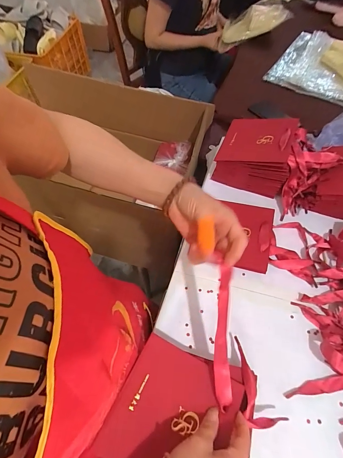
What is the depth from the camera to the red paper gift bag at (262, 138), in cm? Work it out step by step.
Edges: (215, 160), (298, 121)
Physical size across the view ≈ 19.0 cm
Apparent size = √((298 - 215)² + (160 - 121)²) = 92 px
Focal length ≈ 270 px
Distance from the camera = focal length × physical size / apparent size = 270 × 19.0 / 92 = 55.8 cm
